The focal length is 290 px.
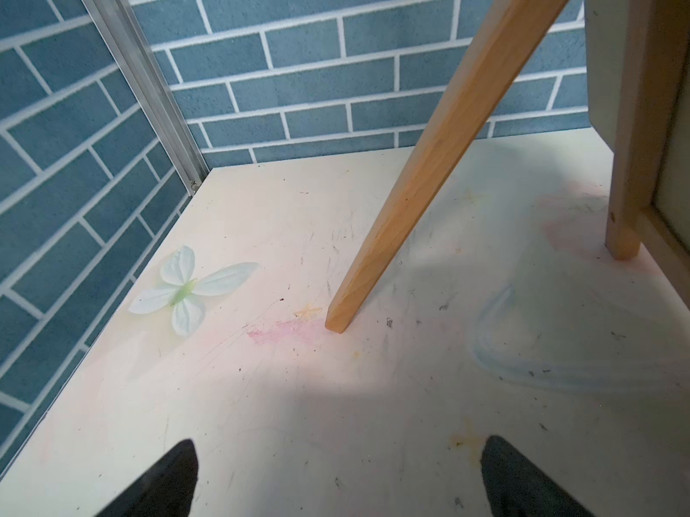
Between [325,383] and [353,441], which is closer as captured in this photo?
[353,441]

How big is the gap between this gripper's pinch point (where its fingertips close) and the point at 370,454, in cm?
7.4

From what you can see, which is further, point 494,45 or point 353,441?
point 353,441

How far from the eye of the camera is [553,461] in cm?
13.7

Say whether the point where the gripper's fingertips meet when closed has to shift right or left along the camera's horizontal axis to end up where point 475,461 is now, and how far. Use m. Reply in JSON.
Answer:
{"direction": "right", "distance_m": 0.067}

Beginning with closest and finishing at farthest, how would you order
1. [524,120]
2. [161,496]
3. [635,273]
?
[161,496] → [635,273] → [524,120]

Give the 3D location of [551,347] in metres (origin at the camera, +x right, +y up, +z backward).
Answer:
(0.125, -0.051, -0.176)

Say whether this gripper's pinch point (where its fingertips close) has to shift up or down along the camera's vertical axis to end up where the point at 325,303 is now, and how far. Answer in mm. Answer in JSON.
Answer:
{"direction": "up", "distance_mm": 22}

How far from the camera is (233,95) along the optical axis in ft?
1.30

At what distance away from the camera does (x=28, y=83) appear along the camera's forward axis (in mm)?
262

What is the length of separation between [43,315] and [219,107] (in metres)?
0.30

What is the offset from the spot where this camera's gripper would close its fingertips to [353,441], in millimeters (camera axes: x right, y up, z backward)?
(7, -40, -64)

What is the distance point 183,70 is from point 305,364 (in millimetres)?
394

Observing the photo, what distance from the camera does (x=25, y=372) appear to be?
9.35 inches

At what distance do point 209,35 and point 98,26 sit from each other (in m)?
0.11

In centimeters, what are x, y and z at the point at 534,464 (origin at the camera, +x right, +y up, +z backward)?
(9.2, -9.4, -13.7)

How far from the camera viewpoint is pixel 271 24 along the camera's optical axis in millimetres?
344

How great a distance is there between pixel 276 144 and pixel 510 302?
37.0 cm

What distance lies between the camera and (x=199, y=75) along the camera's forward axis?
0.38 metres

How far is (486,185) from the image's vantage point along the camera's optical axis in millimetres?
300

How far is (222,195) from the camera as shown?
0.37m

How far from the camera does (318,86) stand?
382mm

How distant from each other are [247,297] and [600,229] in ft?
0.98

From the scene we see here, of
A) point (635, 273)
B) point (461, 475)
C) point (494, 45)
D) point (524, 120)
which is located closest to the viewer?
point (494, 45)

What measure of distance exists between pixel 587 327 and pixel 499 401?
7.8 centimetres

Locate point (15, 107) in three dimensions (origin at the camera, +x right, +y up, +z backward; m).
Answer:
(-0.282, 0.122, -0.250)

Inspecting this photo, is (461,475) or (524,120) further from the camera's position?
(524,120)
